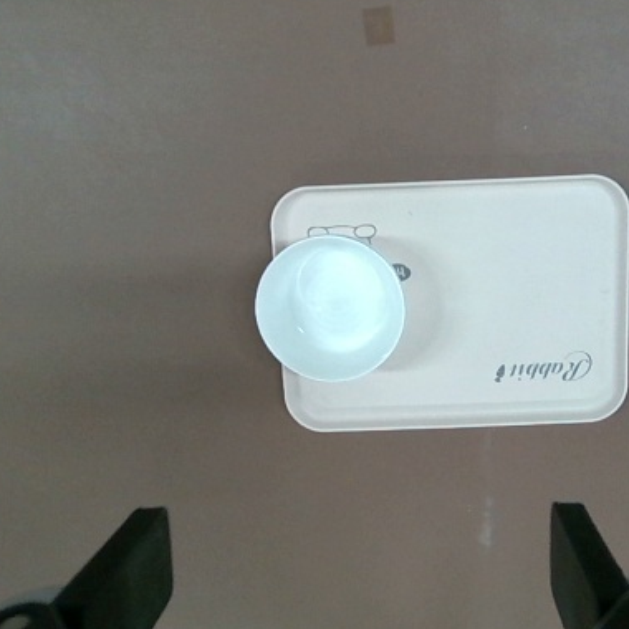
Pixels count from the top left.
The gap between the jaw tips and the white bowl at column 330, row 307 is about 39.4 centimeters.
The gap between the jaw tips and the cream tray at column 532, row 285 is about 41.9 centimeters.
